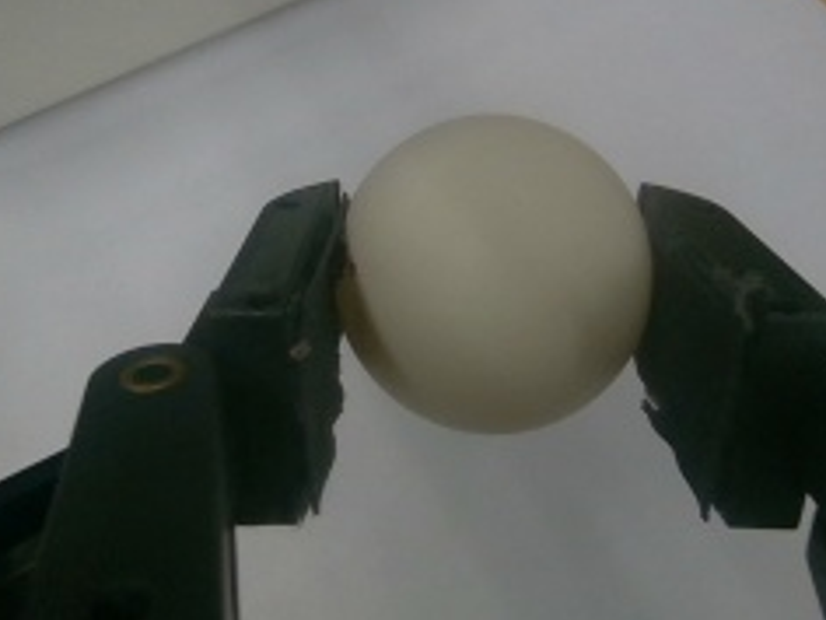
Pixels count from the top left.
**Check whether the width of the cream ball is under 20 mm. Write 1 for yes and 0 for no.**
0

